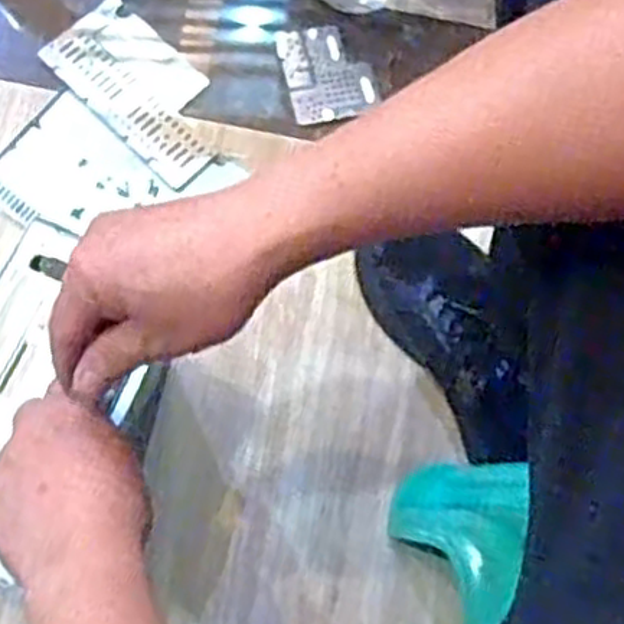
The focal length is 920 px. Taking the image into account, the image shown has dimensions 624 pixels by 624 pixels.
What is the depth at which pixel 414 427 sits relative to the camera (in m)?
0.752

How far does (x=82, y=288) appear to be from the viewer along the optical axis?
1.318 feet

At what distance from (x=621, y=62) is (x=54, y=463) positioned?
31.3cm

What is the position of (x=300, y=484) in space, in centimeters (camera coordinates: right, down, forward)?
(-1.1, 12.6, 72.9)

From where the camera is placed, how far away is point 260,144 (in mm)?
794

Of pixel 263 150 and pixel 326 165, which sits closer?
pixel 326 165

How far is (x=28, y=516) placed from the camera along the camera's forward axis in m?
0.454

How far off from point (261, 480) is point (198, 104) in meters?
0.319

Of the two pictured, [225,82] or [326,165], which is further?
[225,82]

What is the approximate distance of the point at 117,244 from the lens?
1.299 feet

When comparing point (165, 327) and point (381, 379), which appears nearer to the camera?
point (165, 327)

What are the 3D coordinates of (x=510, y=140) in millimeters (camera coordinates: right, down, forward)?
(74, -65, 350)

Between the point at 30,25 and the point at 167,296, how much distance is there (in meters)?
0.511

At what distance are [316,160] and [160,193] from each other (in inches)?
16.11

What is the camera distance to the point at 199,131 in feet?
2.574

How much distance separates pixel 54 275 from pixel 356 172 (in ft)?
0.930

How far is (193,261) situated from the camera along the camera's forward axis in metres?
0.385

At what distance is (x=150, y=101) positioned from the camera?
78.3 centimetres

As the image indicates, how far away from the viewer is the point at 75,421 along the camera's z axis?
1.554 ft

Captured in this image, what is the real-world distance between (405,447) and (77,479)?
35.1 cm

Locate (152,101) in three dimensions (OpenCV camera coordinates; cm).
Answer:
(-14.0, -18.4, 78.3)
